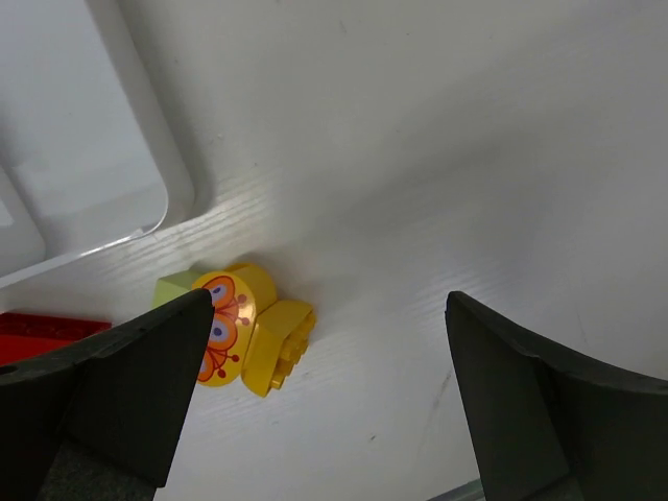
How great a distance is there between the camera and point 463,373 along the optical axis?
128 millimetres

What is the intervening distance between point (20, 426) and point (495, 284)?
23.7cm

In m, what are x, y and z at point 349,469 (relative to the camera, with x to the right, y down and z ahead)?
(0.004, 0.147, 0.270)

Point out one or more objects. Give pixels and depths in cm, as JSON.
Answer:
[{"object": "yellow lego", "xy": [273, 353], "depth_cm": 19.1}]

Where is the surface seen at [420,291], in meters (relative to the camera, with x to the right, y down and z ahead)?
(0.047, 0.027, 0.250)

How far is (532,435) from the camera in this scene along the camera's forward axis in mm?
81

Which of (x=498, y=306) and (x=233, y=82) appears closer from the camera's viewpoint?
(x=233, y=82)

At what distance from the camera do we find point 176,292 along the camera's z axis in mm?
211

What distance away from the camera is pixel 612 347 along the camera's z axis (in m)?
0.263

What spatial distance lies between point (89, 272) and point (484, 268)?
236mm

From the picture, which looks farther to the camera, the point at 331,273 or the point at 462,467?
the point at 462,467

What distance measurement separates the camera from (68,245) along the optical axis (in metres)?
0.235

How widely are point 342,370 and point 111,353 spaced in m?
0.185

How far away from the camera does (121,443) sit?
3.58 inches

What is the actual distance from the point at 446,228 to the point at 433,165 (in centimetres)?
3.8

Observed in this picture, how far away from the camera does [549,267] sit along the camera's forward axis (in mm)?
251

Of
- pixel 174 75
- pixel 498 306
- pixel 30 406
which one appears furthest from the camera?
pixel 498 306

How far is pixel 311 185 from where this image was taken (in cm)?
23.6
